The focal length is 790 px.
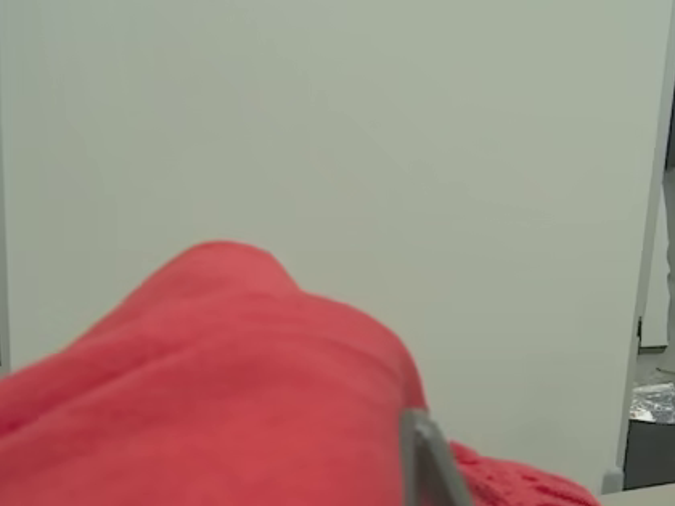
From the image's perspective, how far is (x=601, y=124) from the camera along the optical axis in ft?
4.03

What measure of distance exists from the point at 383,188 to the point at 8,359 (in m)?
0.51

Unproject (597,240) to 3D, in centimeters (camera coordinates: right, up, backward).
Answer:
(40.7, 1.7, -124.3)

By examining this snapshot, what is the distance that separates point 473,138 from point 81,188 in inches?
20.94

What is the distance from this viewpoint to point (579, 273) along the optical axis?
123.4cm

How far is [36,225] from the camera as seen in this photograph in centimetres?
87.5

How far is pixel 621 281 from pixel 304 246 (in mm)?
565

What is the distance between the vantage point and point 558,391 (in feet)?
4.05

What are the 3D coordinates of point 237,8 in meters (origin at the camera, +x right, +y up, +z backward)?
(-0.116, 0.280, -0.961)

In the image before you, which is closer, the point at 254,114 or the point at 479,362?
the point at 254,114

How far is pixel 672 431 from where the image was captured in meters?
1.39

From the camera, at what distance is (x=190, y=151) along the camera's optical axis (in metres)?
0.95

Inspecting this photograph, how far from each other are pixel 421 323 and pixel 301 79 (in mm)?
365

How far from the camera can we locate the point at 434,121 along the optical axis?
1.09 meters

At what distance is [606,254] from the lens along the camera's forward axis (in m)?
1.25

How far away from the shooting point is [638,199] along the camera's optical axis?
1.27 metres

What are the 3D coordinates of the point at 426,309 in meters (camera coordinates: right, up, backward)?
(0.126, -0.082, -1.109)

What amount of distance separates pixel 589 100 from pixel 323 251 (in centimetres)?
48.7

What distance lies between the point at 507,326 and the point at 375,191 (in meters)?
0.30
